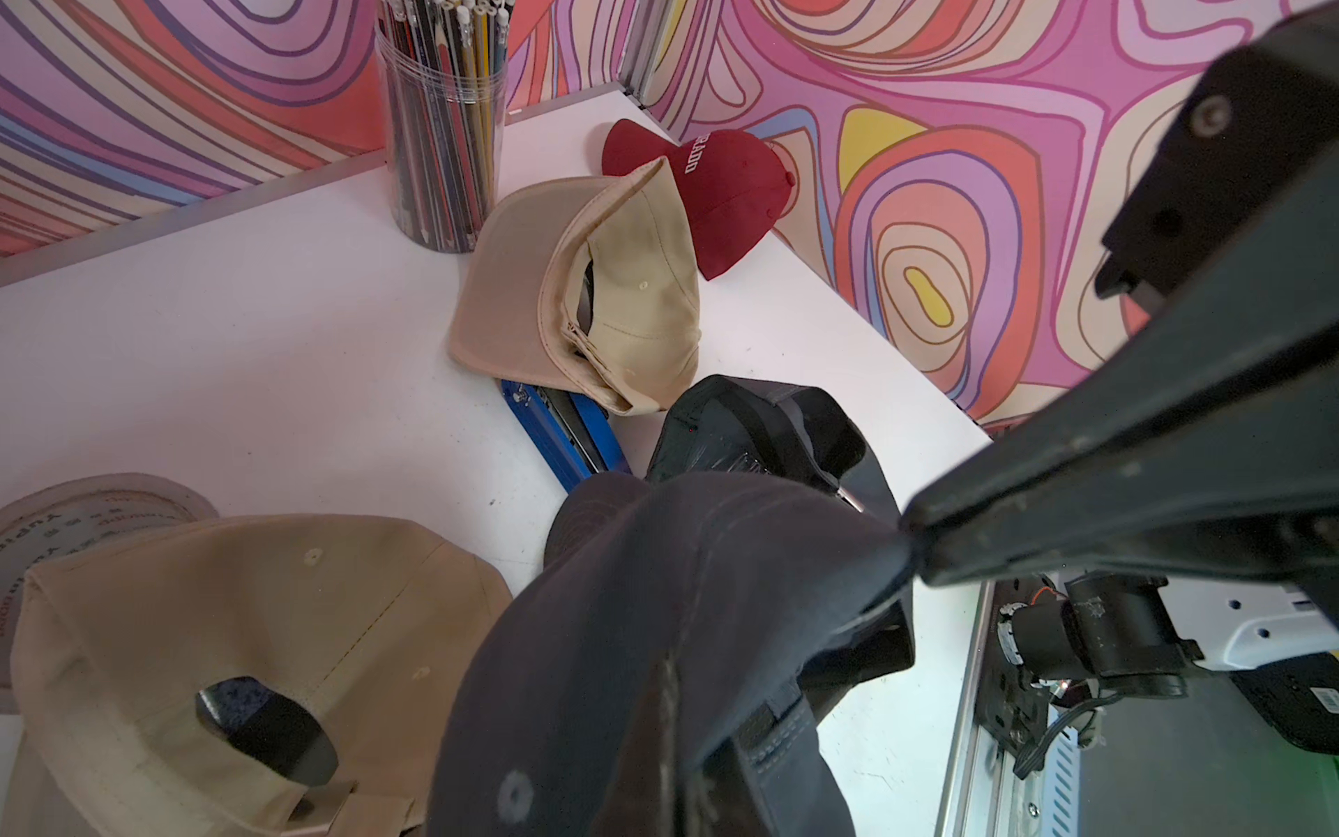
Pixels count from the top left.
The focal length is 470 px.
### How wide does the beige cap near x=607, y=222 measure in meters? Roughly is fine.
0.20

### Range to the beige cap near x=607, y=222 in meters? Roughly is fine.
0.39

### Camera-to-pencil tub range in meters? Roughly is fine.
0.32

